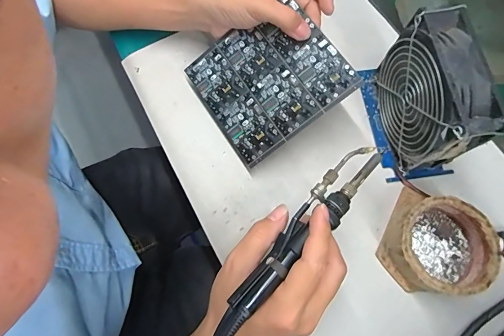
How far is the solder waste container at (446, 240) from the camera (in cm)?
32.1
